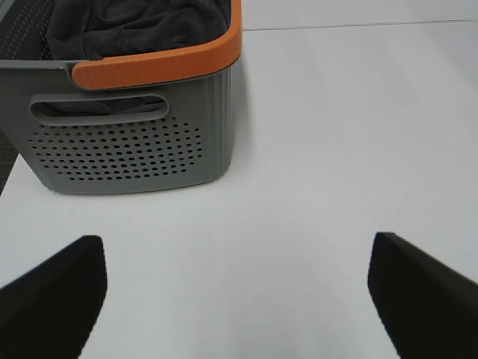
Along the approach direction, how far is the grey basket at (127,149) past the fingertips?
Answer: 25.8 cm.
sideways move needed to align with the grey basket at (127,149)?
Answer: 10.9 cm to the left.
